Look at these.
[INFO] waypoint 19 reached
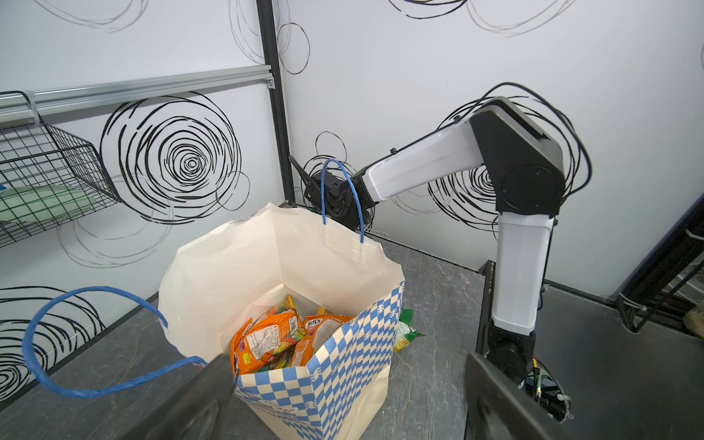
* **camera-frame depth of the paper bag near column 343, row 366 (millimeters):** 266
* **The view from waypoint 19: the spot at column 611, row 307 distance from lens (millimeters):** 591
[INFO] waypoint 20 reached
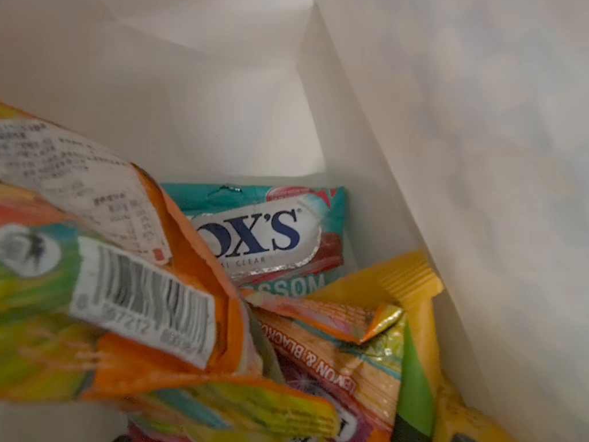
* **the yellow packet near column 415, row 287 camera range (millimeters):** 148
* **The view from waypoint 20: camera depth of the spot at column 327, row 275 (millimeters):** 195
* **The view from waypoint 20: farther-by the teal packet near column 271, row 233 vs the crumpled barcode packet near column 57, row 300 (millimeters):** 126
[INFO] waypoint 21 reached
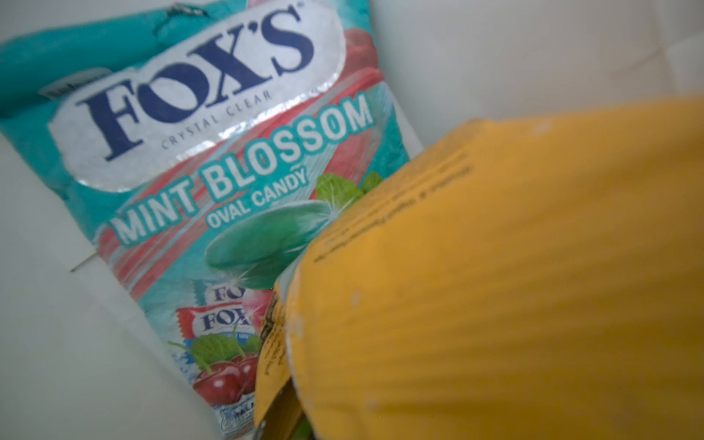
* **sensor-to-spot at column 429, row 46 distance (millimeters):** 105
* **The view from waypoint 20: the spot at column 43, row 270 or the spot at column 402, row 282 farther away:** spot at column 402, row 282
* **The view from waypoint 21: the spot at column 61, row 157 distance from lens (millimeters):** 80
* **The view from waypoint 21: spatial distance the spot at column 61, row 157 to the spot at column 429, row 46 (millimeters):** 140
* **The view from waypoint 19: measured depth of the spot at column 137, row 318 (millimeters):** 559
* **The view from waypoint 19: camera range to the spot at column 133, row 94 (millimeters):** 478
